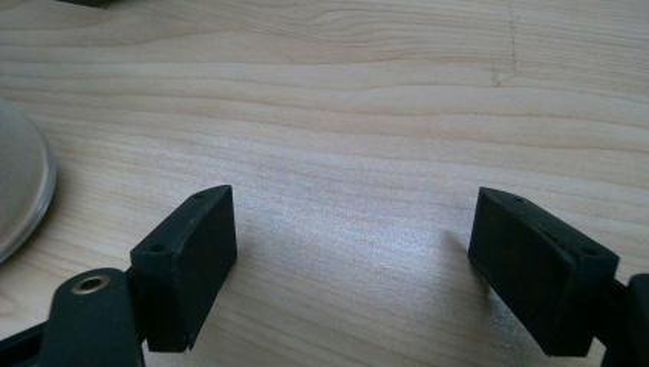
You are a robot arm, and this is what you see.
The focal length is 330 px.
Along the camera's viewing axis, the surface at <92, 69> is 12.8 cm out.
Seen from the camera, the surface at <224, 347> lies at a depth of 7.9 cm.
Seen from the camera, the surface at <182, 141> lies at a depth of 11.0 cm.
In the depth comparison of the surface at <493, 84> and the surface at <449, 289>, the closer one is the surface at <449, 289>.
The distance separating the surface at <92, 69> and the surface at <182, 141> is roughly 5.6 cm.
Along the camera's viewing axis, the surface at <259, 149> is 10.8 cm out.
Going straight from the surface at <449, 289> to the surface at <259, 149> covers 6.9 cm.
